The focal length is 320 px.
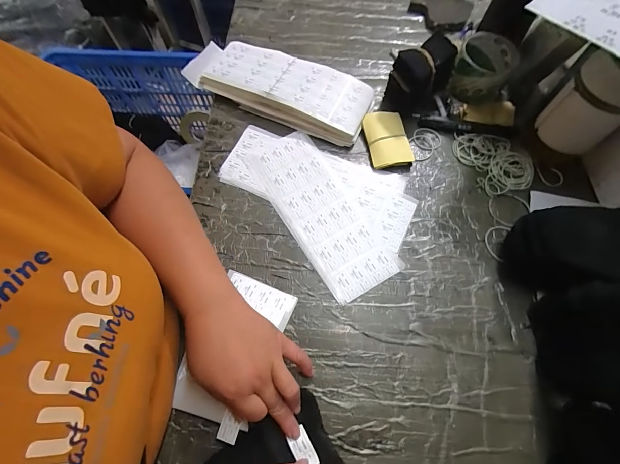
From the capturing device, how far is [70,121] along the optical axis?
263 mm

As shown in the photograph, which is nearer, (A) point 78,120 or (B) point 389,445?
(A) point 78,120

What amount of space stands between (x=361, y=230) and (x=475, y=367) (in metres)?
0.209

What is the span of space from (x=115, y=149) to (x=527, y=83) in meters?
0.601

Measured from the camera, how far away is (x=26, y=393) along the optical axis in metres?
0.189

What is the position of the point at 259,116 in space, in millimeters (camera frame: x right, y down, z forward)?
(-81, -183, 509)

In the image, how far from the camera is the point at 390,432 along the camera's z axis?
1.120ft

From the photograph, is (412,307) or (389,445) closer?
(389,445)

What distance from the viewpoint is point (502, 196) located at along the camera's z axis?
0.455 metres

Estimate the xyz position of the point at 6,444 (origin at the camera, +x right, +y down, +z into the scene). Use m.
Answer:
(-0.168, 0.118, 0.177)

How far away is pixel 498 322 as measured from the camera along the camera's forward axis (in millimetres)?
388

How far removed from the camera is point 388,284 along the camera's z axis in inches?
15.99

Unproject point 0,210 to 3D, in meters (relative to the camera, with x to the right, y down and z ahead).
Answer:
(-0.189, -0.013, 0.195)

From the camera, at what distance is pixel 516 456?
13.07 inches

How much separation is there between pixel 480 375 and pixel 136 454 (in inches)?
13.69

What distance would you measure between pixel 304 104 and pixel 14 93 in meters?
0.333

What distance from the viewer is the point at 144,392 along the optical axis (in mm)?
258

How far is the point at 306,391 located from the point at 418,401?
0.124m

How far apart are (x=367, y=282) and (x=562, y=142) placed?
13.04 inches

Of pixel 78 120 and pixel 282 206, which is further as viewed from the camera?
pixel 282 206

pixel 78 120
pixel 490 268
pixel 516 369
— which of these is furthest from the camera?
pixel 490 268

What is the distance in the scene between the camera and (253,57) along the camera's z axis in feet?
1.670

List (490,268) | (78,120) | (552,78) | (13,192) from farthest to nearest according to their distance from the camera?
1. (552,78)
2. (490,268)
3. (78,120)
4. (13,192)
